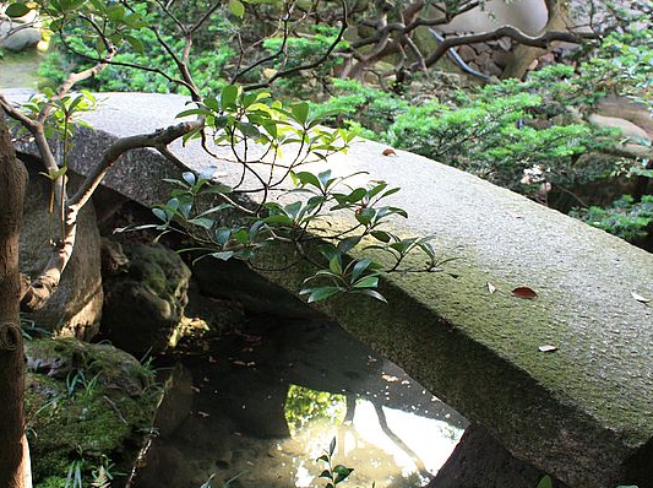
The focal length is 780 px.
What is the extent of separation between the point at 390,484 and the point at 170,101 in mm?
2357

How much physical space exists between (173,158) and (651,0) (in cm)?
446

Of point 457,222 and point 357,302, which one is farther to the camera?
point 457,222

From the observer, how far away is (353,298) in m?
2.11

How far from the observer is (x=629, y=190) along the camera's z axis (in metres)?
5.38

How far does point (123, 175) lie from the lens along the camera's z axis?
9.41 feet

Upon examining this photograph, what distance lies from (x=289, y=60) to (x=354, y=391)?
88.6 inches

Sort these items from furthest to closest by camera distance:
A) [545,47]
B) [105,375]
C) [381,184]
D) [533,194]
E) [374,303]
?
[545,47], [533,194], [105,375], [374,303], [381,184]

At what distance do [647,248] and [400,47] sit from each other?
2.79 m

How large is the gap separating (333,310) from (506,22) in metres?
7.80

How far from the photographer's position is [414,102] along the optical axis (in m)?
5.38

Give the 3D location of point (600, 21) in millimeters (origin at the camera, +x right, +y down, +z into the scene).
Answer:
(2495, -2016, 7260)

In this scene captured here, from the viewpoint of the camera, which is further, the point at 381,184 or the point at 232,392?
the point at 232,392

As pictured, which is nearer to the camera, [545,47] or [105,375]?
[105,375]

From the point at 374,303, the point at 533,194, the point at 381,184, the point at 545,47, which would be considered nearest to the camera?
the point at 381,184

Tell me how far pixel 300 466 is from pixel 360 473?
30 cm

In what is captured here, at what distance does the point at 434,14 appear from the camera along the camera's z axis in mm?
8901

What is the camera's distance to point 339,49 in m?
5.33

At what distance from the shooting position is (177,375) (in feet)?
15.3

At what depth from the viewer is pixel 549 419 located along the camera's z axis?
1747mm

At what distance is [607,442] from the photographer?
65.6 inches

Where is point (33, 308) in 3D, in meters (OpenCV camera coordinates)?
(-0.65, 0.14, 1.73)

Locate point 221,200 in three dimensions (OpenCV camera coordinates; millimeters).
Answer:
(-317, -130, 2360)
